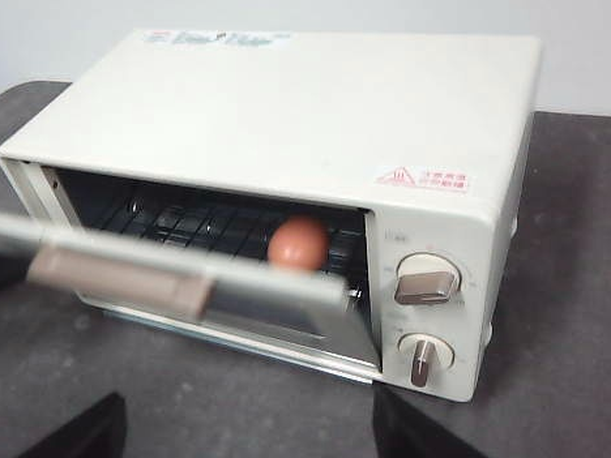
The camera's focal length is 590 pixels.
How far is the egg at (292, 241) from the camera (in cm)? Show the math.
True span: about 4.5 cm
Edges: (270, 238), (327, 247)
Span in pixels = sqrt((327 - 270)^2 + (247 - 238)^2) = 58 px
Depth = focal length * true span / span in pixels = 590 * 4.5 / 58 = 45.8 cm
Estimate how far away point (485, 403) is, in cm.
45.0
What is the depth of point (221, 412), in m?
0.48
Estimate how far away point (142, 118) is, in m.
0.44
